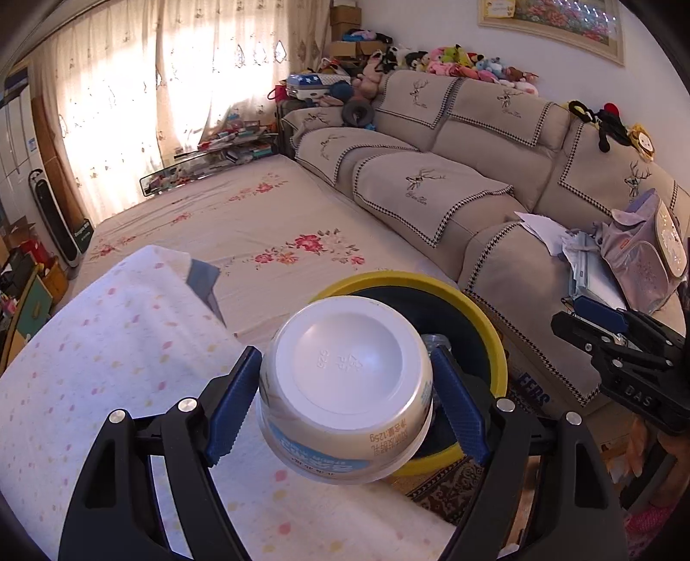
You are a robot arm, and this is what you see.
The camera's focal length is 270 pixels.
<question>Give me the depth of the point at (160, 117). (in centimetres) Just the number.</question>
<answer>160.1</answer>
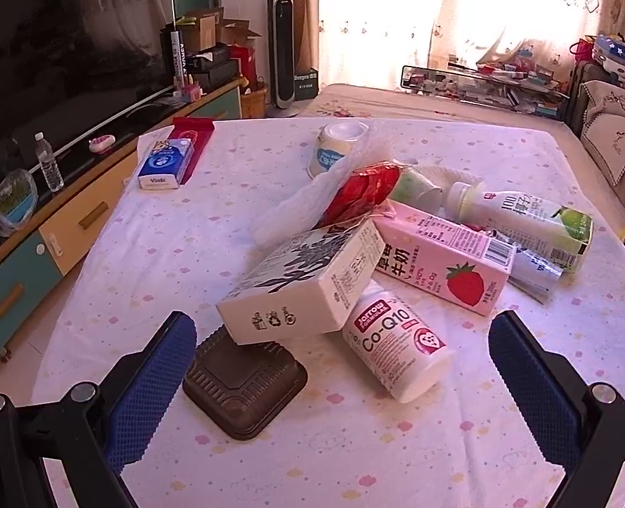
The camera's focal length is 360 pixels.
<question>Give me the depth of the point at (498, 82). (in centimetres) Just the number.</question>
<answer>209.7</answer>
